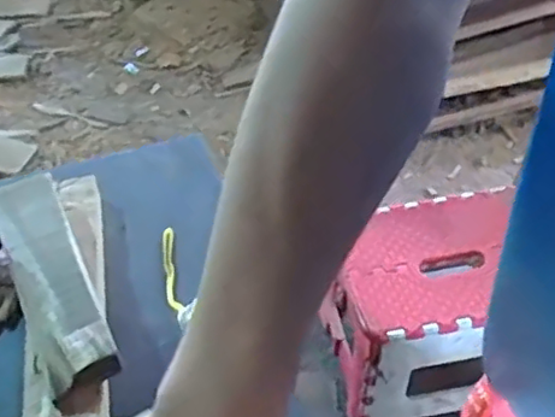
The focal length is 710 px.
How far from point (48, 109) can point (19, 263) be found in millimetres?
1610

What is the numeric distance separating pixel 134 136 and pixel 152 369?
149.0 cm

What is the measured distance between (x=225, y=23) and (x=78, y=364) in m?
1.974

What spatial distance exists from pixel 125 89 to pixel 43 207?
158.6cm

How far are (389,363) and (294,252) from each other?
0.565 m

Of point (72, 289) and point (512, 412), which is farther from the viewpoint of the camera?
point (72, 289)

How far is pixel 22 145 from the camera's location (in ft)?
6.696

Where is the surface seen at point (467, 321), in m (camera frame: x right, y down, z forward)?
(0.215, 0.127, 0.819)

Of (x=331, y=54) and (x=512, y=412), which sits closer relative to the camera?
(x=331, y=54)

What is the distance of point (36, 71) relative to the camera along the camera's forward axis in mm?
2322

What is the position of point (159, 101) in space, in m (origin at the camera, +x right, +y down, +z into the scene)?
(-0.363, -0.328, 2.187)

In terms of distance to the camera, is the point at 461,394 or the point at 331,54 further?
the point at 461,394

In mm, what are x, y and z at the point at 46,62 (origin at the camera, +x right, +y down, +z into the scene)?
(-770, -488, 2349)

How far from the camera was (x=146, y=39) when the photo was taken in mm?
2368

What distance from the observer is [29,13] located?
2516 mm

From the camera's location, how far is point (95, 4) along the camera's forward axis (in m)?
2.540

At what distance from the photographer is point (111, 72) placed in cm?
227.7

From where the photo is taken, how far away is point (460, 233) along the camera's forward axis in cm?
91.8

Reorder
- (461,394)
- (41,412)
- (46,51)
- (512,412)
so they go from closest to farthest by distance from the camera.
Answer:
(512,412), (41,412), (461,394), (46,51)

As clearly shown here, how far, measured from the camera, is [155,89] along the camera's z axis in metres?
2.227

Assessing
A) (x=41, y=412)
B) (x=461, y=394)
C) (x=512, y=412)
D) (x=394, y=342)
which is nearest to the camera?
(x=512, y=412)

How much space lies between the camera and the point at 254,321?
28.8 cm

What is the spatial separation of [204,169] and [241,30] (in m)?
1.673
